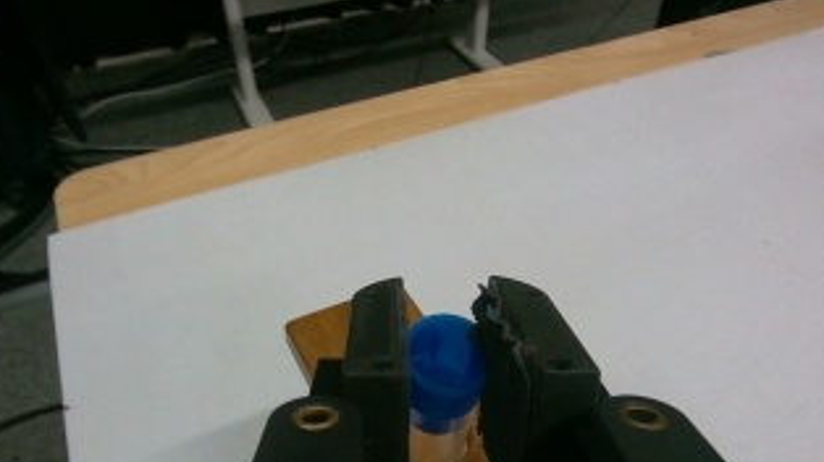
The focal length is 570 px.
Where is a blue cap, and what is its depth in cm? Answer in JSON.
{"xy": [447, 358], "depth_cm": 9.2}
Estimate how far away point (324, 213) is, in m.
0.324
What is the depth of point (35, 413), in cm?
97.0
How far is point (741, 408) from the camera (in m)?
0.233
